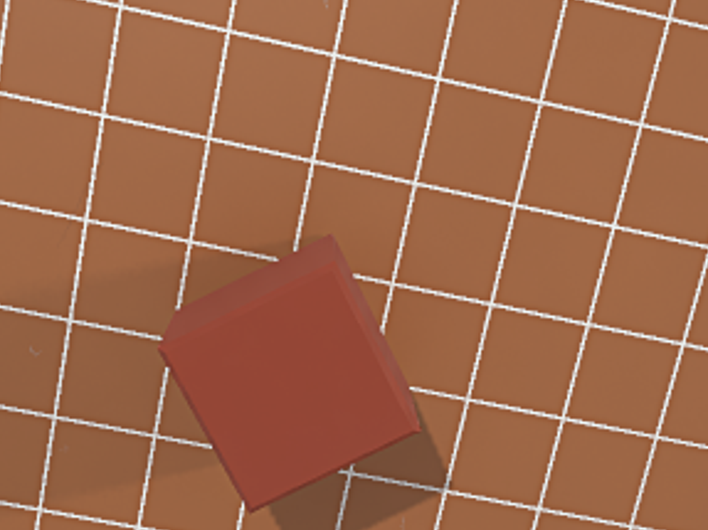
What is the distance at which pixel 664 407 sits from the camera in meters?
0.241

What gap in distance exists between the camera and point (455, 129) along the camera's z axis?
0.759ft

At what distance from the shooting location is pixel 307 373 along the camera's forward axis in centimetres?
20.5

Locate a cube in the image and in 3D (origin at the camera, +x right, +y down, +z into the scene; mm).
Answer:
(289, 373), at (-10, 17, 205)

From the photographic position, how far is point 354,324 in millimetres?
204

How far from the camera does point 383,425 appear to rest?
0.680 feet

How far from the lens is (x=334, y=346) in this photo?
0.205 meters

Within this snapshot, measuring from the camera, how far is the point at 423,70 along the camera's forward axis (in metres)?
0.229

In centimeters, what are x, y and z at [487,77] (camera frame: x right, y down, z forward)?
(2.4, -3.3, 23.0)

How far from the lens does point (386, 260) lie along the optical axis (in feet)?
0.770
